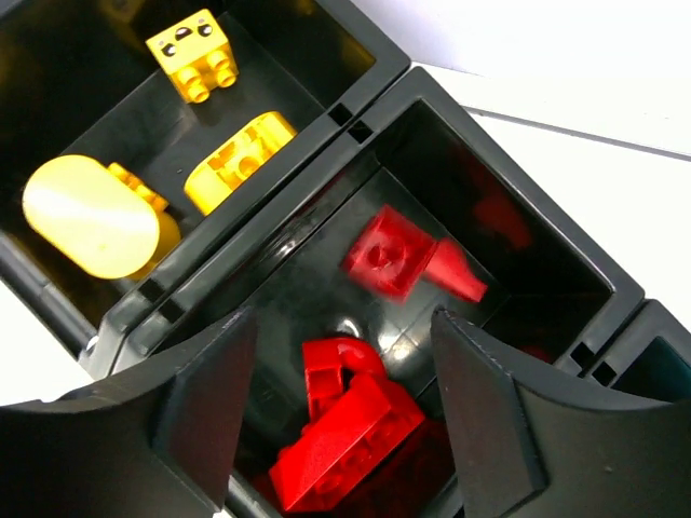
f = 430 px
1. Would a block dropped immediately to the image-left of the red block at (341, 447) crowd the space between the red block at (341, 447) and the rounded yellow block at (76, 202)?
yes
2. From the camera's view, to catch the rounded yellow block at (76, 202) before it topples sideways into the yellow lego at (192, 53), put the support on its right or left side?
right
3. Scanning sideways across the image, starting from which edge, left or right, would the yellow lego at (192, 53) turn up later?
right
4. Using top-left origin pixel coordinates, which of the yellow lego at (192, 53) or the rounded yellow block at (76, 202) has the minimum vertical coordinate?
the yellow lego
